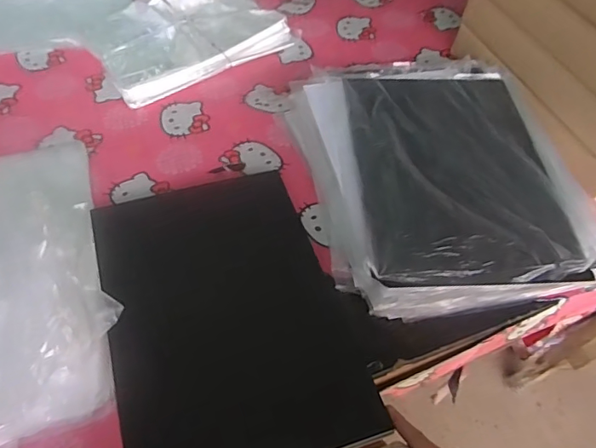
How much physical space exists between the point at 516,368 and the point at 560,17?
1115 mm

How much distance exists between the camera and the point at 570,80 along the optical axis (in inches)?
27.94

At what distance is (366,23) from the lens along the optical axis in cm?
100.1

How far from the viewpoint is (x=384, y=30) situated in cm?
98.6

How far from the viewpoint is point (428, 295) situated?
22.00 inches

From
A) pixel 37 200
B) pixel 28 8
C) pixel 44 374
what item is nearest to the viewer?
pixel 44 374

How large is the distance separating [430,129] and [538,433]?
1.106m

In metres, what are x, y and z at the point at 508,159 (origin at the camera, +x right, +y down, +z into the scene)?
(0.283, -0.085, 0.681)

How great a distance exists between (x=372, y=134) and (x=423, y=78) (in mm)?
178

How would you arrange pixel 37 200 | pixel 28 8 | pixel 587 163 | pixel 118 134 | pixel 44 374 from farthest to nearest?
pixel 28 8
pixel 118 134
pixel 587 163
pixel 37 200
pixel 44 374

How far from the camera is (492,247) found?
0.593m

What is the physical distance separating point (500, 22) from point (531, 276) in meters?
0.441

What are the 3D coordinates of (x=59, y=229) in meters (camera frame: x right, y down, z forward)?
(-0.284, 0.007, 0.598)

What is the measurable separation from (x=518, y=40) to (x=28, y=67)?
2.651 ft

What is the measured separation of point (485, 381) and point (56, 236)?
50.61 inches

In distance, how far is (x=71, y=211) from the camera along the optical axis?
2.079 ft

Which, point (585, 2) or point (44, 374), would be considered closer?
point (44, 374)

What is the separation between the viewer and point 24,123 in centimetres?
79.8

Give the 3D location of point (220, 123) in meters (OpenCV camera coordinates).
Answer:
(-0.121, -0.156, 0.804)

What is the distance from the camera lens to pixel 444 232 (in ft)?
1.977

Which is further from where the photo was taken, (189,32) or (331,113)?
(189,32)

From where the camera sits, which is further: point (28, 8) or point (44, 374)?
point (28, 8)

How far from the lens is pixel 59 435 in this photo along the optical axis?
48.6cm
